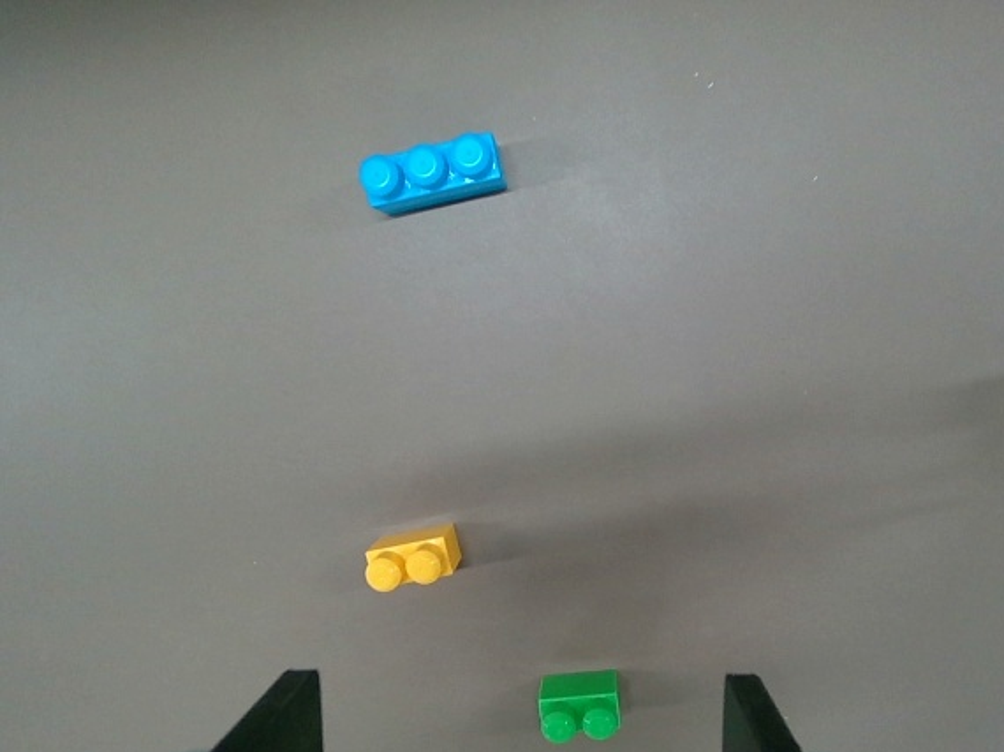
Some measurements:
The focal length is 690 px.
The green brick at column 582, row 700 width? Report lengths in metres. Close to 0.062 m.
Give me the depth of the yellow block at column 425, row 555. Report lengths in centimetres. That's 50.0 cm.
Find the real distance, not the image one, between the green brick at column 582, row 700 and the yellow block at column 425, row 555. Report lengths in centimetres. Roughly 17.0 cm.
